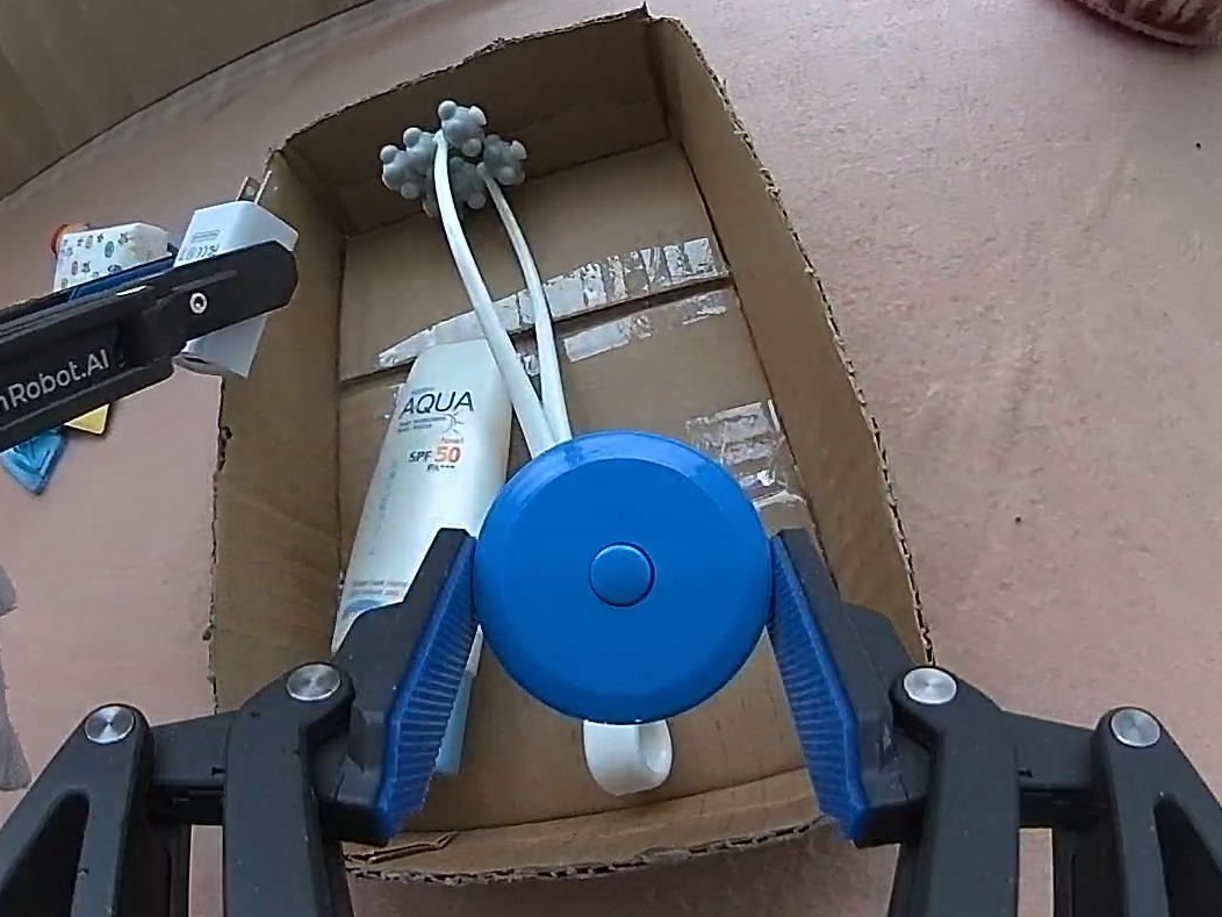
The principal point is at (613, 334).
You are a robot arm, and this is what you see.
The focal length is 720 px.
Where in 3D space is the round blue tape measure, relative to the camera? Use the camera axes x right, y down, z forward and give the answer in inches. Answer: [0.0, 1.2, 4.3]
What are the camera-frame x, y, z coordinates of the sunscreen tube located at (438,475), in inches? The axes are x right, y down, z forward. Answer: [-2.1, 1.3, 8.1]
